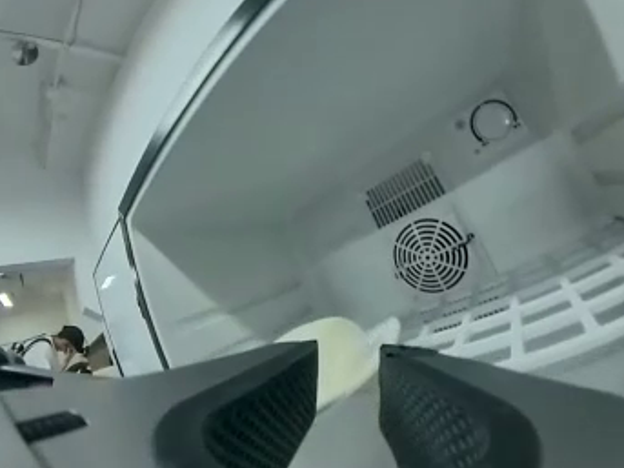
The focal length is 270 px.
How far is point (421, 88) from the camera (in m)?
0.22
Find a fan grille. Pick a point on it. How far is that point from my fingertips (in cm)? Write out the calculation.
Where the fingertips would meet: pixel (330, 340), depth ≈ 10.7 cm
Fan grille: pixel (430, 254), depth ≈ 28.2 cm
Forward = object depth − fingertip depth = 28.2 − 10.7 = 17.5 cm
Right of the fingertips ≈ 9.5 cm
Down from the fingertips ≈ -0.7 cm
Distance = √(forward² + right² + down²) = √(17.5² + 9.5² + (-0.7)²) = 19.9 cm
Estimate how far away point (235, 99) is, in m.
0.16
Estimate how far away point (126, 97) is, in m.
1.50
